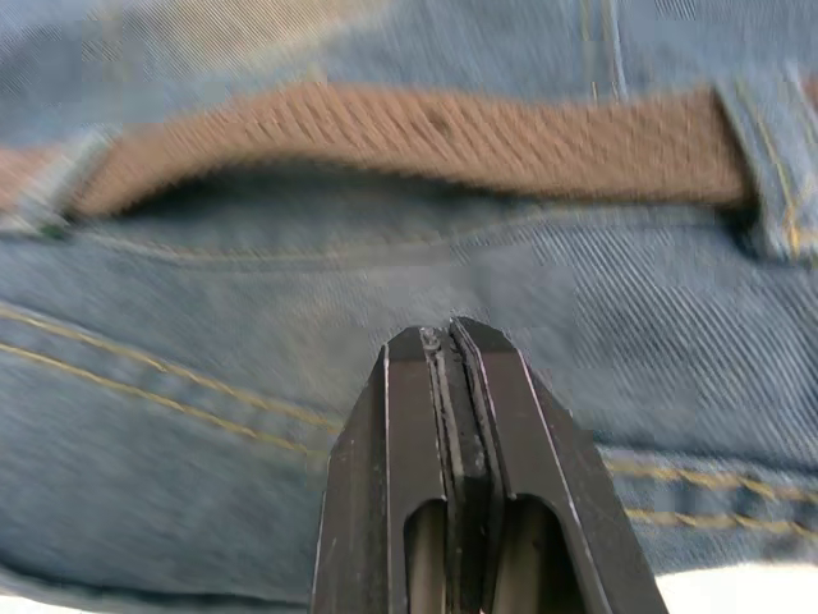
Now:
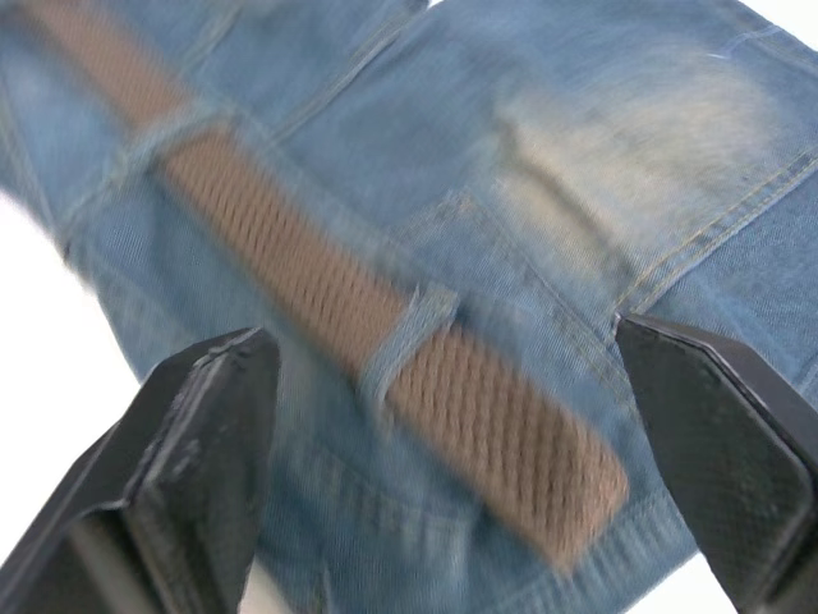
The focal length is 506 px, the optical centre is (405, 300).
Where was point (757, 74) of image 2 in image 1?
out of view
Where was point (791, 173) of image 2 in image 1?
out of view
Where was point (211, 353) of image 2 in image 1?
on the gripper
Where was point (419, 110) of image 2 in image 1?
out of view
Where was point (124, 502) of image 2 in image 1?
on the gripper
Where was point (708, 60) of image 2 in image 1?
out of view
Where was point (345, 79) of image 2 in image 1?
out of view
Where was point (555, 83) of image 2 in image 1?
out of view
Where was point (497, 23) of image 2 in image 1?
out of view
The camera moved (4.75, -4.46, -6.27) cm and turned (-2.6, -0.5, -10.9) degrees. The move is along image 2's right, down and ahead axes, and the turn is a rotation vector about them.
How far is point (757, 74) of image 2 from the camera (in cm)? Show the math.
Same point in image 1: out of view, so can't triangulate
Depth ≈ 22.1 cm
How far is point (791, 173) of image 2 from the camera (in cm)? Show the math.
Same point in image 1: out of view, so can't triangulate
Depth ≈ 19.3 cm
